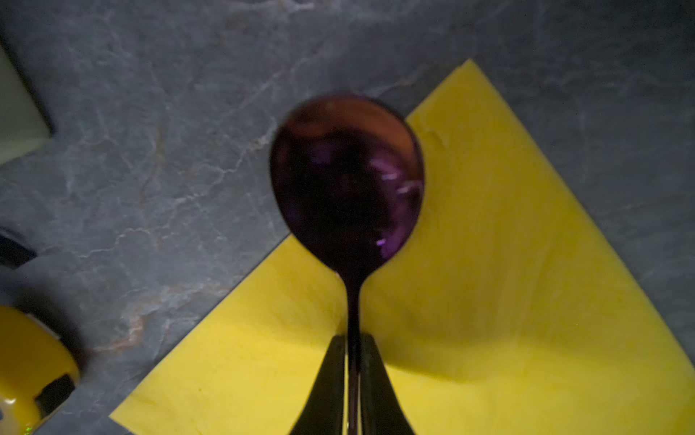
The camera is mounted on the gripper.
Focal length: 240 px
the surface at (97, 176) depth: 9.1 cm
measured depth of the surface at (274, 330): 10.0 cm
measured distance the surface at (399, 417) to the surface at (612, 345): 7.6 cm
